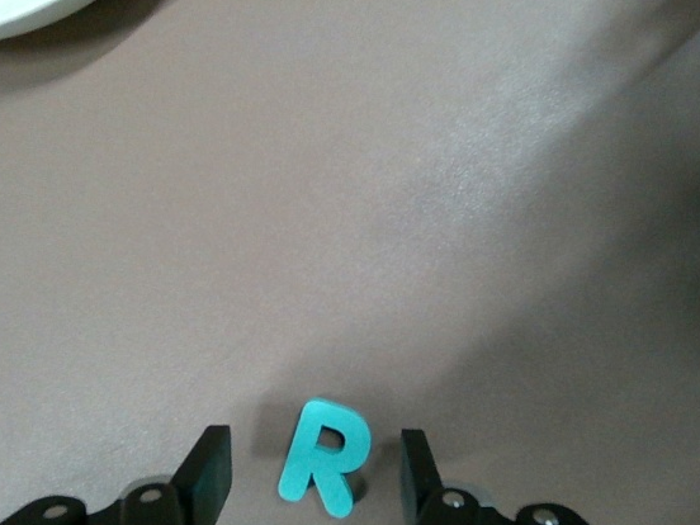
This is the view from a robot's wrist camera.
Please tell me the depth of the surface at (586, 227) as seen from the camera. about 17.4 cm
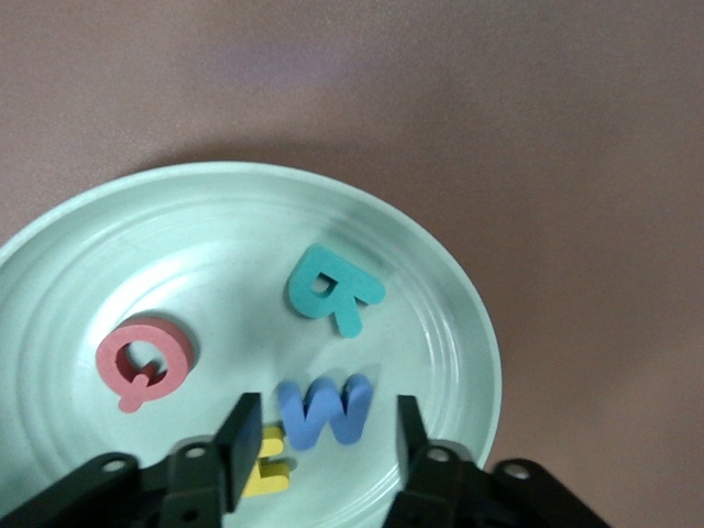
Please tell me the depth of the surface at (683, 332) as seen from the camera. about 20.9 cm
